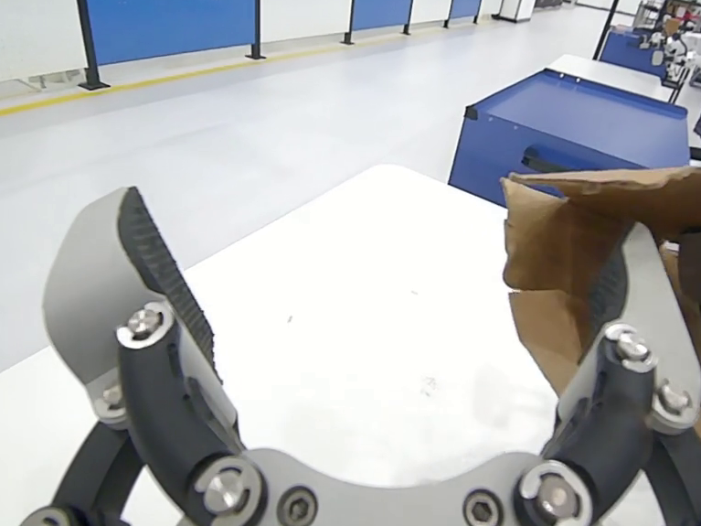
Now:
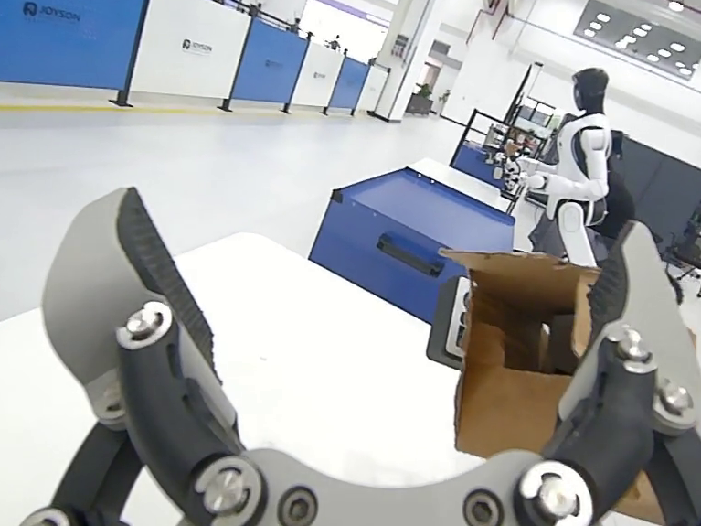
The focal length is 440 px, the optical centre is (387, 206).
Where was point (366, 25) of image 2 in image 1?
out of view
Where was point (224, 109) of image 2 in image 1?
[346, 43]
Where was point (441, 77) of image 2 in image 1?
out of view
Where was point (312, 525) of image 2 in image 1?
on the gripper
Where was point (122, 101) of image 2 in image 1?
[256, 54]
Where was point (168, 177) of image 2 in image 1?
[307, 118]
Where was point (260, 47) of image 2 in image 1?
out of view
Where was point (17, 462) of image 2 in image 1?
hidden
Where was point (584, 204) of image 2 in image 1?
out of view
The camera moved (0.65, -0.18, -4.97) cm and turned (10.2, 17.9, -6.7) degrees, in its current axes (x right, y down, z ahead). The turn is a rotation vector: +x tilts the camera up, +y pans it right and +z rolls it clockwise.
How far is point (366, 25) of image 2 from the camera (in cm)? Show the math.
Match in image 1: out of view, so can't triangulate
Depth by eye ≈ 617.2 cm
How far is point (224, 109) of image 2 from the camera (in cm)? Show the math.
Match in image 1: (346, 43)
Lens distortion: small
Without the rotation = (346, 43) rotated by (-10.2, -17.9, 6.7) degrees = (220, 107)
Shift in x = 220 - 224 = -4 px, too small to triangulate
Depth by eye ≈ 452.1 cm
